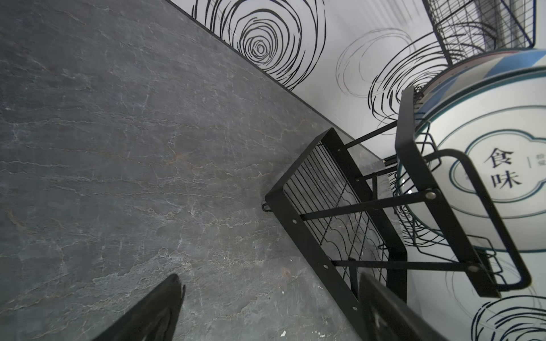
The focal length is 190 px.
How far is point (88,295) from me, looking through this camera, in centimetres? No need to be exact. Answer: 19 cm
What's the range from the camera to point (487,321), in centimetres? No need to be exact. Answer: 57 cm
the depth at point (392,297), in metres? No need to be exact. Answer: 0.08 m
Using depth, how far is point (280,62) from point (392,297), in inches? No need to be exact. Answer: 22 in
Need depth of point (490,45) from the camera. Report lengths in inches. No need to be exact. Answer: 18 in
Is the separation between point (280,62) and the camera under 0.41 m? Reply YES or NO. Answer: NO
